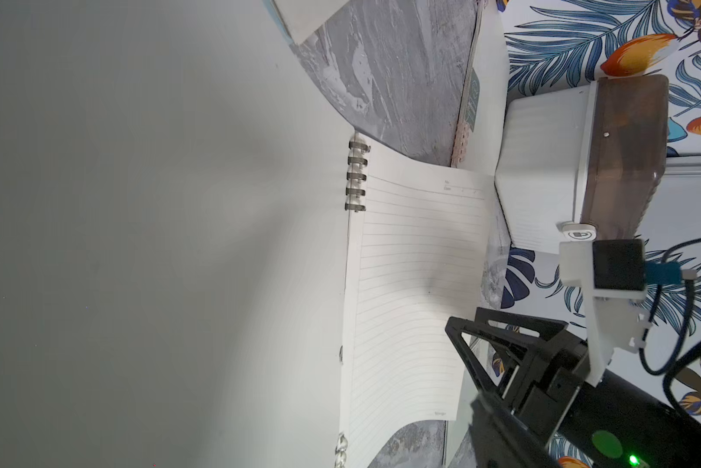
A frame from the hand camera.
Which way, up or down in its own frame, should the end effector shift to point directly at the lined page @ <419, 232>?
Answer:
down
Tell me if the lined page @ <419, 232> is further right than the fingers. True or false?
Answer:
true
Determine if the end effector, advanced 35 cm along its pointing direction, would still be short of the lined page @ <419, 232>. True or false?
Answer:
false
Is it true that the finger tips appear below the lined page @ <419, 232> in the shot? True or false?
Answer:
true
